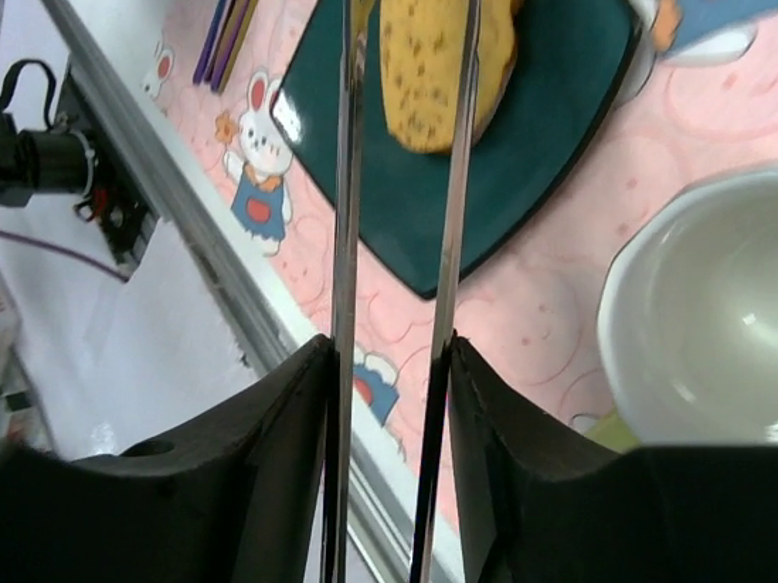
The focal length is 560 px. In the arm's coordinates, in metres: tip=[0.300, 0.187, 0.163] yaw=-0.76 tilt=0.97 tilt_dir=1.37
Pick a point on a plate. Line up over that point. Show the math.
Plate: at (576, 23)
Spot straight below the gripper: (589, 295)
Offset right in the image ≈ -0.002 m
Offset up in the image ≈ 0.118 m
Image right, in the arm's axes = (cos(yaw), sin(yaw)) = (cos(-0.76), sin(-0.76)) = (0.725, -0.689)
Image up, in the arm's axes = (-sin(yaw), cos(yaw)) = (0.689, 0.725)
Move = offset right × image right + offset up × image up = -0.002 × (0.725, -0.689) + 0.118 × (0.689, 0.725) = (0.080, 0.087) m
New position = tip + move = (0.300, 0.187) + (0.080, 0.087) = (0.380, 0.274) m
Distance to move = √(0.080² + 0.087²) = 0.118 m
Lined up to begin with (within 0.02 m)? 0.118 ≥ 0.02, so no
